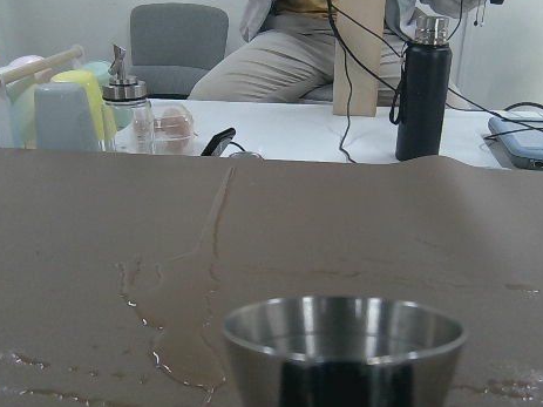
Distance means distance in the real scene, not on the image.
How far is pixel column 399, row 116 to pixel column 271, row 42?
26.3 inches
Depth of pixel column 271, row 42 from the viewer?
57.5 inches
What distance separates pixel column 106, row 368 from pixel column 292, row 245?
6.8 inches
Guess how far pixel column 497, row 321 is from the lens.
12.9 inches
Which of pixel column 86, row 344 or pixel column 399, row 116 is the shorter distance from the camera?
Pixel column 86, row 344
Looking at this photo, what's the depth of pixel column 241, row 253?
16.0 inches
